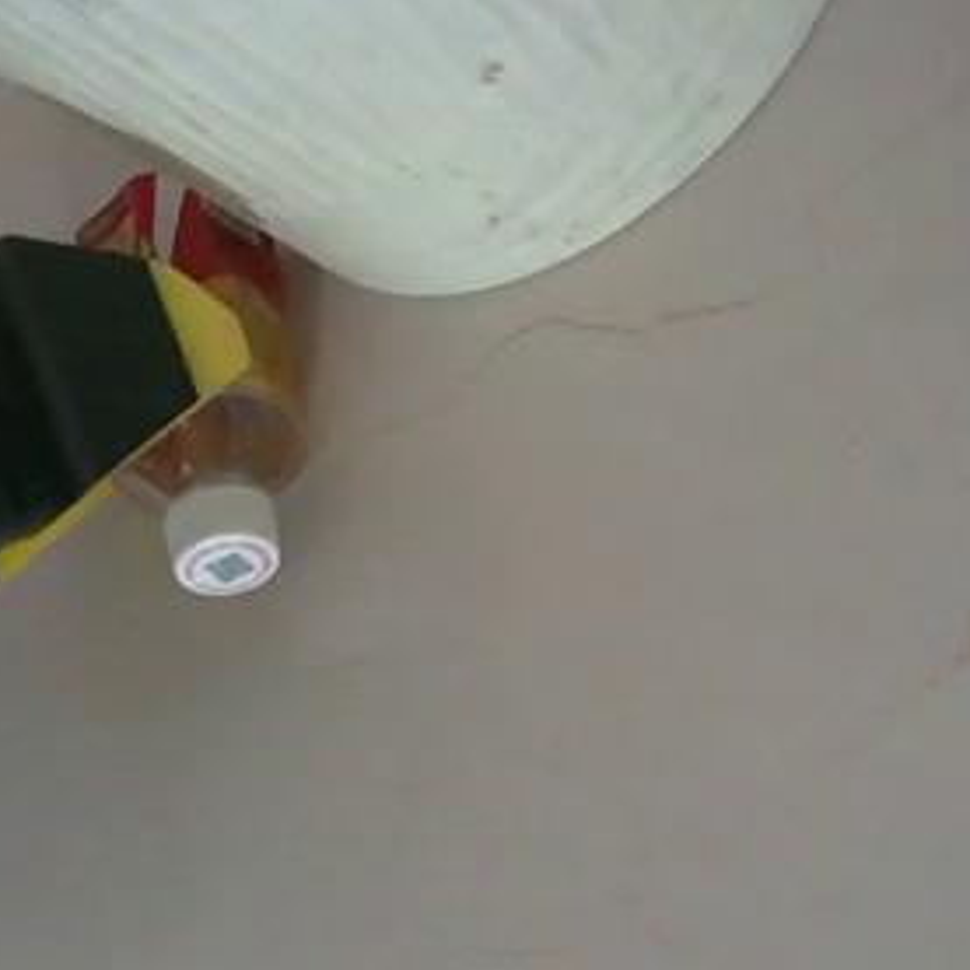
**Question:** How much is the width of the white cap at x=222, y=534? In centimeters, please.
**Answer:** about 3.0 cm

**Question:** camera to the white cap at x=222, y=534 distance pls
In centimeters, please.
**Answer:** about 36.9 cm

